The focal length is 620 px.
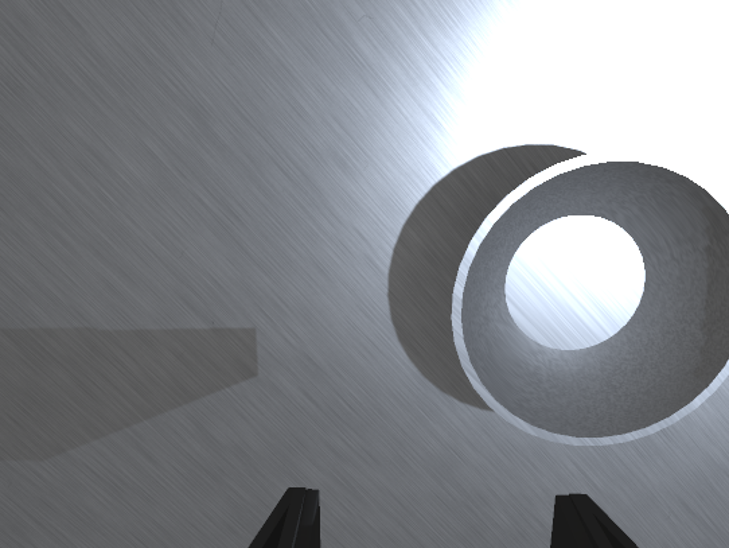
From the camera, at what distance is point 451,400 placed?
0.231 meters

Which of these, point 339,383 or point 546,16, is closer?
point 546,16

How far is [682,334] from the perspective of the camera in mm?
210

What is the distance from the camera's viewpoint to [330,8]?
0.197m

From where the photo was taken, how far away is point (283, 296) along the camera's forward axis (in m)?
0.220

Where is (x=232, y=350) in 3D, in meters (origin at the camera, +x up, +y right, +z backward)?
(-0.028, -0.049, -0.225)

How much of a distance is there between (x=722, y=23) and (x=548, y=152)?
6.7 cm

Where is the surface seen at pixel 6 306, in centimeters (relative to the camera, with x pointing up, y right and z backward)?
(-1.2, -12.8, -21.9)

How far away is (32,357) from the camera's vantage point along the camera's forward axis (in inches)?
8.82

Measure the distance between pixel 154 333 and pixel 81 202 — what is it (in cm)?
5.2

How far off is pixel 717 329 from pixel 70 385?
0.745ft

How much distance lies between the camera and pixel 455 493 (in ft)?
0.792

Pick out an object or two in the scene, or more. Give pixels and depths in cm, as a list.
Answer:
- bowl (605, 298): 21.8 cm

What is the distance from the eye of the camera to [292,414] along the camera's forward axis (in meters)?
0.232

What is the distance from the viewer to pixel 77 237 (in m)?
0.213

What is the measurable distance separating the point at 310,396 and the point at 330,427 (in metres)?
0.015
